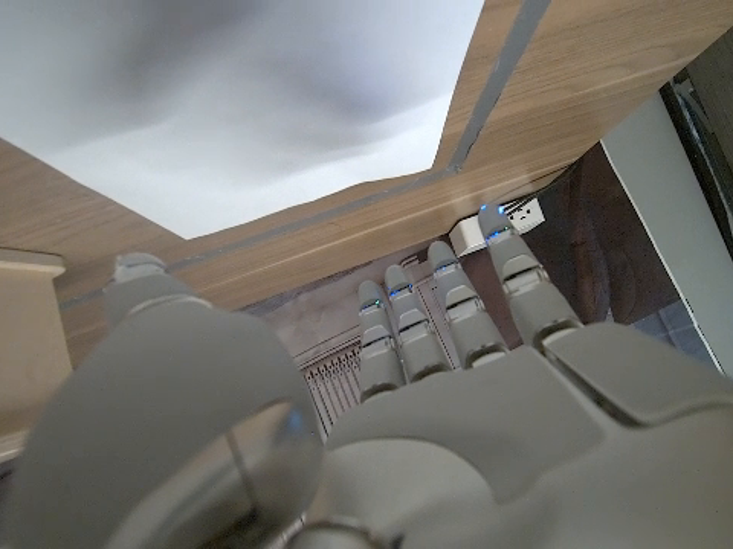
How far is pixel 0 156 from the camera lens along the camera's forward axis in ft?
0.526

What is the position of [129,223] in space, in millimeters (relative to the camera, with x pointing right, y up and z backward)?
(-162, 32, -242)

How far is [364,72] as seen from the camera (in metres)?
0.183

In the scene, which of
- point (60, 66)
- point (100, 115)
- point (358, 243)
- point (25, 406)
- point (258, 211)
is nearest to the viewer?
point (60, 66)

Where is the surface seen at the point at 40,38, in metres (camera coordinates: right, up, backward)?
(-0.109, 0.072, -0.122)

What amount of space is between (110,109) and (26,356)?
161 mm

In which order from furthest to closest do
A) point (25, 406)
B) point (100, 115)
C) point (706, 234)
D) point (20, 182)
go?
point (706, 234), point (25, 406), point (20, 182), point (100, 115)

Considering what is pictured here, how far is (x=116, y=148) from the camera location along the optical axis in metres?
0.177

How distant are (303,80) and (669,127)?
197.2 cm

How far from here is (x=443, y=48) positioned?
0.609 ft

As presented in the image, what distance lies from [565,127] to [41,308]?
46.6 cm

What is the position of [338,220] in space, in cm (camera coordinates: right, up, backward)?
(-2.9, 5.4, -37.3)

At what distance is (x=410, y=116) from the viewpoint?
0.763 ft

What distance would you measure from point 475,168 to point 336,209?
159 mm

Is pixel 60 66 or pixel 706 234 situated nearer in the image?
pixel 60 66

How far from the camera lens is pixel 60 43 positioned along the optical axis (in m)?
0.125

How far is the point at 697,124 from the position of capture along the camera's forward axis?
1.402 meters

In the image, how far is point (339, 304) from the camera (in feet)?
2.009

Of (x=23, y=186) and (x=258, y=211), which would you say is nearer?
(x=23, y=186)

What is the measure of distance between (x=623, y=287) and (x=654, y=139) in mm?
1290

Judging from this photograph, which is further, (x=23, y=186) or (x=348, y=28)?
(x=23, y=186)

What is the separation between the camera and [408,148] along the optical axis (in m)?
0.273

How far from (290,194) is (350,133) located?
0.077 meters
